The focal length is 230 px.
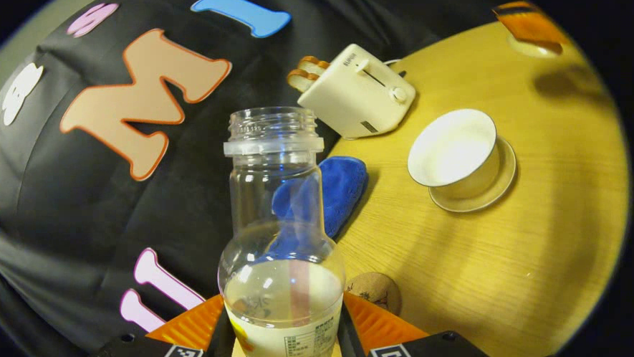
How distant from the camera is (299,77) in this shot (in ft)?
1.558

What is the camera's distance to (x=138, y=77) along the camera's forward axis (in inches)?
15.64

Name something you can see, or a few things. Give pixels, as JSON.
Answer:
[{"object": "table", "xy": [511, 278]}]

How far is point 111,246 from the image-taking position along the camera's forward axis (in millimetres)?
425

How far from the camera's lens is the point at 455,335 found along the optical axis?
0.209 ft

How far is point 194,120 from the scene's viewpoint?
49.9 centimetres

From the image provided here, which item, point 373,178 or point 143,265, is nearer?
point 373,178

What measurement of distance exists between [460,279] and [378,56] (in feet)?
2.729

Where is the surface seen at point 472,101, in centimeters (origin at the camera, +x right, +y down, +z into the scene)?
(25.1, -14.3, 28.6)

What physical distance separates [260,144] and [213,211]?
551 millimetres

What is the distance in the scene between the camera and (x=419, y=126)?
382 mm

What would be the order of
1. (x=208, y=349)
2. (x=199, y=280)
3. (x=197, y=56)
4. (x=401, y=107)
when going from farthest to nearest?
1. (x=199, y=280)
2. (x=197, y=56)
3. (x=401, y=107)
4. (x=208, y=349)

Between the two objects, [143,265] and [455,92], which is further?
[143,265]

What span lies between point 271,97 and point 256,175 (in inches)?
23.05

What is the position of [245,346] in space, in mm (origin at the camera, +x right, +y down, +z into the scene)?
(-36, 103, 88)

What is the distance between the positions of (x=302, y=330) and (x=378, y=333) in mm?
36

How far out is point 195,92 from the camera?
48.8 centimetres

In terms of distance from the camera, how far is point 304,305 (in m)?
0.083
